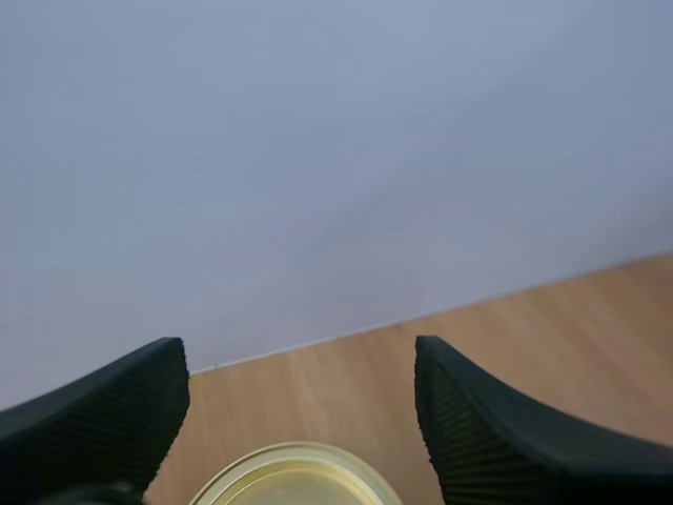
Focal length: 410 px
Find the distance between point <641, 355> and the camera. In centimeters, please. 46.1cm.
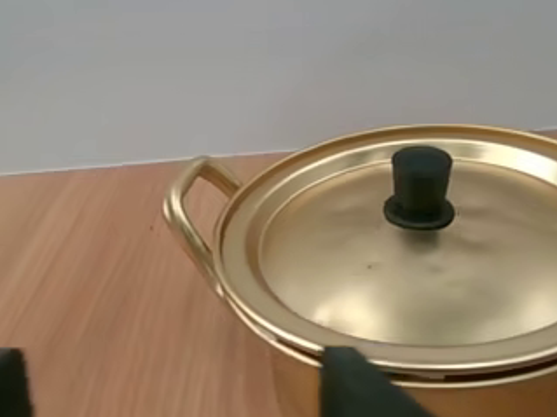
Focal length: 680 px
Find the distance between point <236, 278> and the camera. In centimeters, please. 25.6cm.
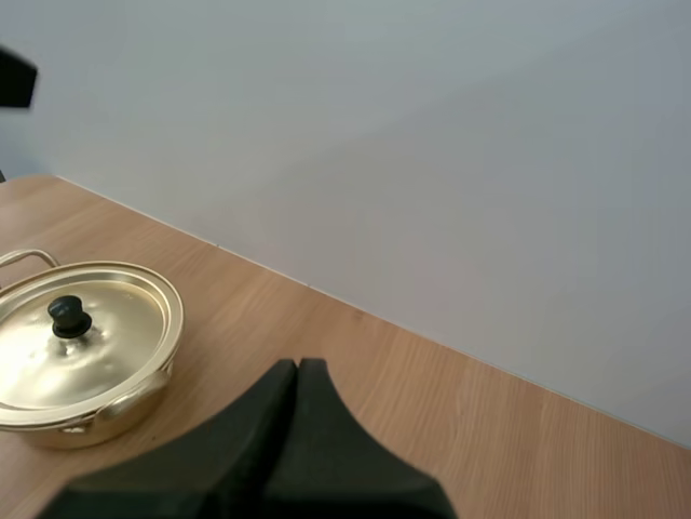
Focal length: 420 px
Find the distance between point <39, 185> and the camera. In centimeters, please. 60.7cm.
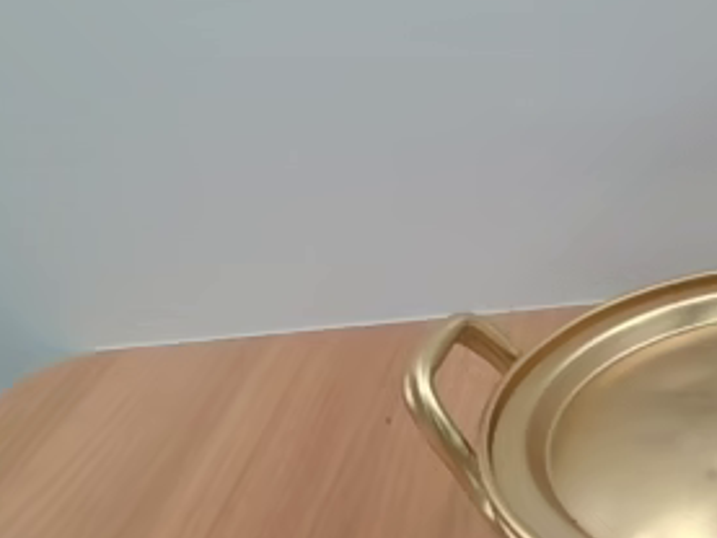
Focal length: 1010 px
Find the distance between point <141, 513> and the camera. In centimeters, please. 41.6cm.
